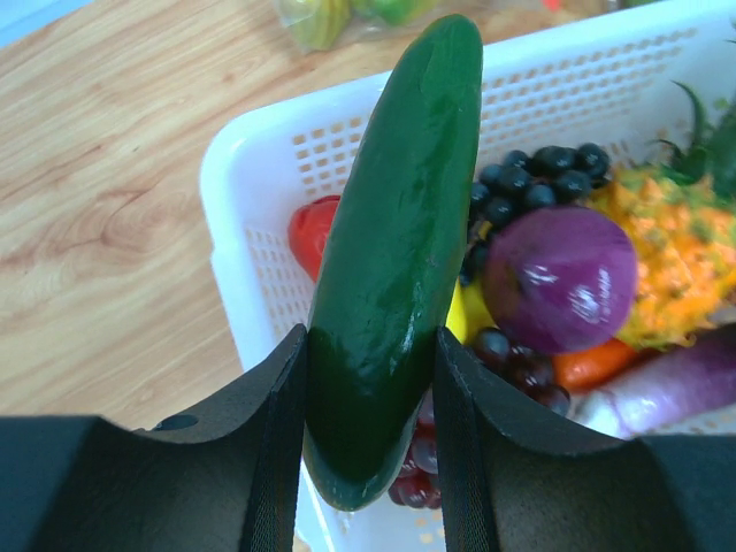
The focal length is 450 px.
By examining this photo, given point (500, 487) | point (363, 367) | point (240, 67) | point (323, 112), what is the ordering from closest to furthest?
point (500, 487)
point (363, 367)
point (323, 112)
point (240, 67)

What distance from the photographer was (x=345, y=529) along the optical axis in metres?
0.220

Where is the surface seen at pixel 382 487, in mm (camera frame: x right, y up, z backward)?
(2, -65, -141)

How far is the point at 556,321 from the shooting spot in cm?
21.8

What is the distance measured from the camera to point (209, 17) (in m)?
0.327

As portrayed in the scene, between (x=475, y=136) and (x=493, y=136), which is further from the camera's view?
(x=493, y=136)

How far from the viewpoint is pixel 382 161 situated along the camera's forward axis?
0.450 ft

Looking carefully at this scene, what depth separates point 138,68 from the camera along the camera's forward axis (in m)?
0.319

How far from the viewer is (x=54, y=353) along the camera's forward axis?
0.297 metres

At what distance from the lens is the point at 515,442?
0.063 metres

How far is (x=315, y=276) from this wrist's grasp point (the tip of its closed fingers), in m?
0.136

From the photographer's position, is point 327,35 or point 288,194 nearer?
point 288,194

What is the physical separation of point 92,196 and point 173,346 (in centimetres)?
11.9

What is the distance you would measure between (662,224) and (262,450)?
0.792ft

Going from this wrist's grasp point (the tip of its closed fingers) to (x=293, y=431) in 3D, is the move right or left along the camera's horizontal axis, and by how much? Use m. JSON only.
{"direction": "left", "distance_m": 0.020}

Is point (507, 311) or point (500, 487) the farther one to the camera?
point (507, 311)

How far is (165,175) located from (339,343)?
246 mm

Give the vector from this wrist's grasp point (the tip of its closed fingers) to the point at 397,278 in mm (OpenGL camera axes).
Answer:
(7, 21, 18)

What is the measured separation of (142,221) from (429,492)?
25.7cm

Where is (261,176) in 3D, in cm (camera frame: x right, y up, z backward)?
(-6.0, 5.4, -23.6)

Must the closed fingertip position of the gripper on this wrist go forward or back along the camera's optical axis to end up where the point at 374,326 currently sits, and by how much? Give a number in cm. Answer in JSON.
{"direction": "back", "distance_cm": 1.8}

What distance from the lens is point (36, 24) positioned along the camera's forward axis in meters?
0.315

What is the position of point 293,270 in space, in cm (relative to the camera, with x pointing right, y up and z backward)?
(-5.0, 0.5, -27.6)

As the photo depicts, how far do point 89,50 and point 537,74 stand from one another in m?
0.307

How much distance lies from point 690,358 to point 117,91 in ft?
1.379

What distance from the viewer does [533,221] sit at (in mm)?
230

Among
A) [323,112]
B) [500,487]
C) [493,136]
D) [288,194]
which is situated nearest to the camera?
[500,487]
